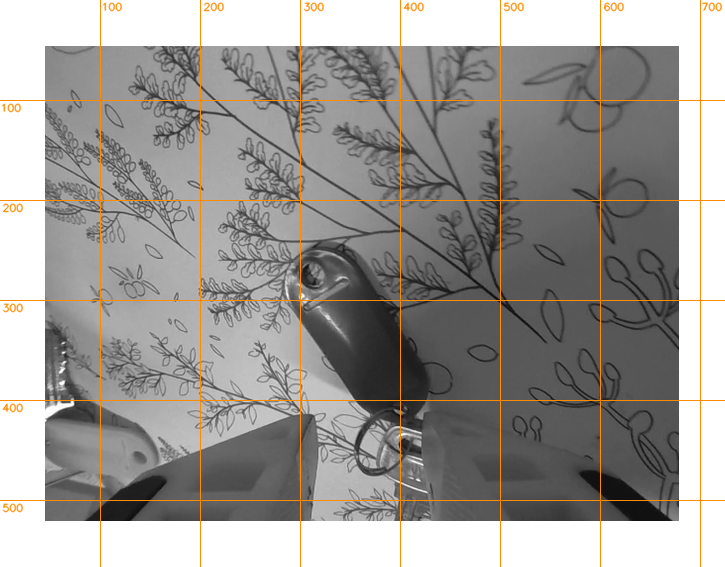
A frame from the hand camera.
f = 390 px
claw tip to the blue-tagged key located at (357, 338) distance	0.022 metres.
